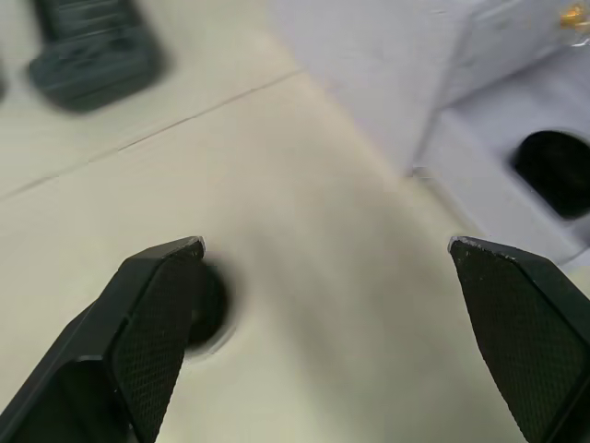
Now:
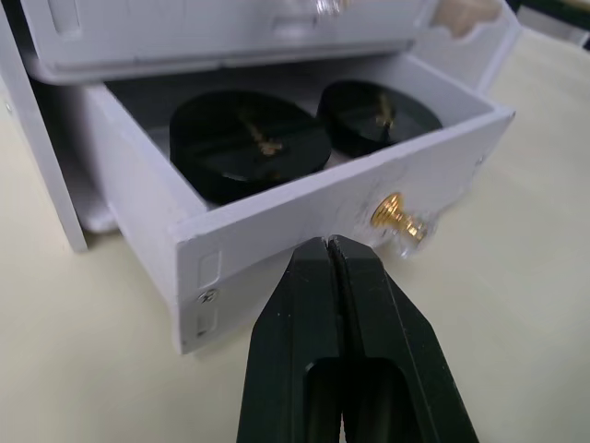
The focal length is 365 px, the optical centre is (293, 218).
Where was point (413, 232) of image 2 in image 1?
out of view
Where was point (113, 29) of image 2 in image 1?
[471, 75]
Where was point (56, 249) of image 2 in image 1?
[394, 173]
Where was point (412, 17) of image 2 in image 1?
out of view
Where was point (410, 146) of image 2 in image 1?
out of view
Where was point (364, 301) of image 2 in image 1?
on the gripper
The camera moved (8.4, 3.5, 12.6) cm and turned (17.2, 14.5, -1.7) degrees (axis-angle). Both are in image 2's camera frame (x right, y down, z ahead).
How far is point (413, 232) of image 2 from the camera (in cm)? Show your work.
Same point in image 1: out of view, so can't triangulate
Depth by eye ≈ 11.2 cm
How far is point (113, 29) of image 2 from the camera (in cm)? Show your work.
Same point in image 1: (471, 75)
Lens distortion: small
With the camera's turn undone = (471, 75) rotated by (-17.2, -14.5, 1.7) degrees = (362, 201)
Disparity in x = 362 - 113 = 249 px
Pixels from centre = 362 - 293 = 69 px
Depth = (focal length * move right - pixels from centre * move ahead) / disparity = (365 * 8.4 - 69 * 12.6) / 249 = (3066 - 869.4) / 249 = 2196.6 / 249 = 8.8 cm
